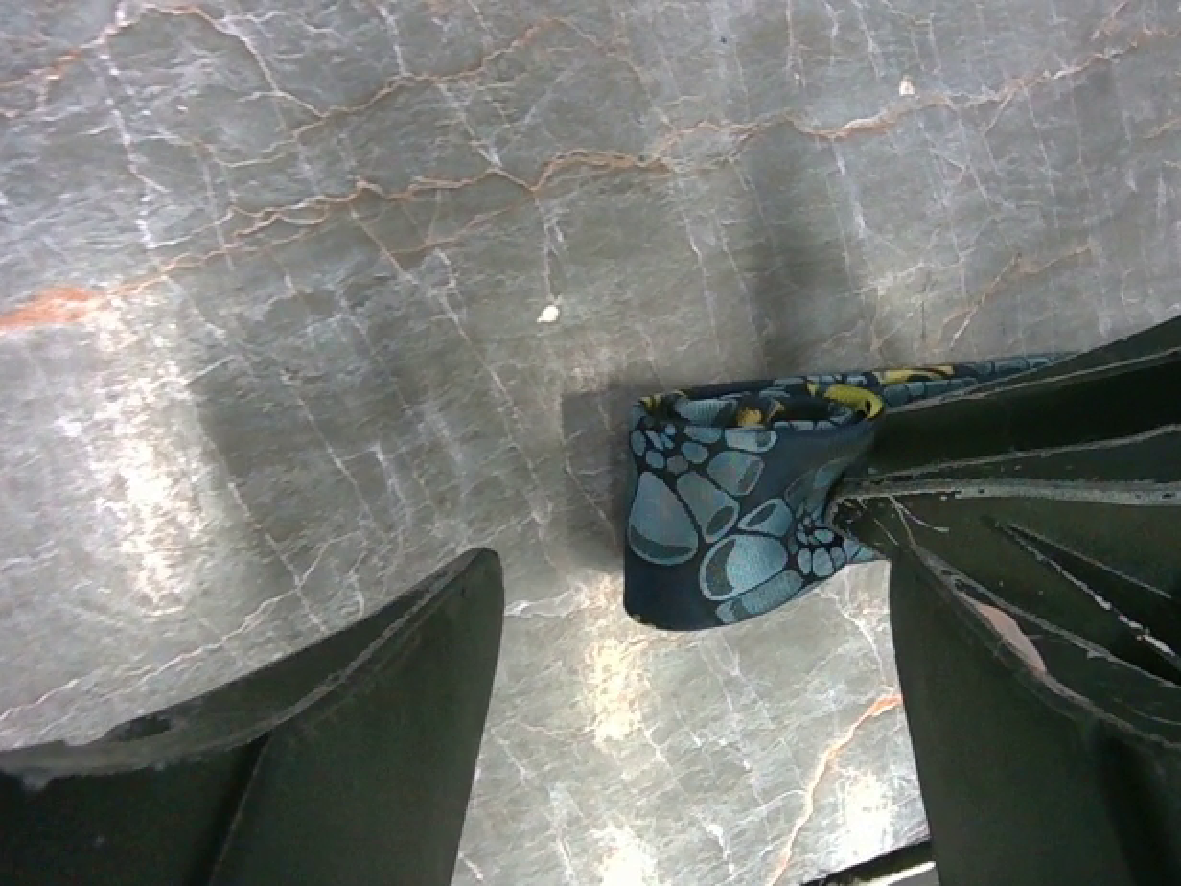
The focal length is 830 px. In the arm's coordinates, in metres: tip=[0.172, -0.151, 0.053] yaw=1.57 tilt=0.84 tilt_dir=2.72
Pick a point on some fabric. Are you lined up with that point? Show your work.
Fabric: at (742, 449)
Going straight down, the gripper lands at: (664, 550)
Gap right in the picture: about 0.014 m
Gap up in the picture: about 0.020 m
Picture right, in the arm's axes = (cos(yaw), sin(yaw)) = (cos(1.57), sin(1.57)) = (0.001, 1.000)
Picture up, in the arm's axes = (-sin(yaw), cos(yaw)) = (-1.000, 0.001)
Move = gap right * picture right + gap up * picture up = 0.014 * (0.001, 1.000) + 0.020 * (-1.000, 0.001) = (-0.020, 0.014) m
Target = tip + move = (0.172, -0.151) + (-0.020, 0.014) = (0.152, -0.137) m
Distance to move = sqrt((-0.020)^2 + 0.014^2) = 0.024 m
Lined up (within 0.02 m)? 0.024 >= 0.02, so no
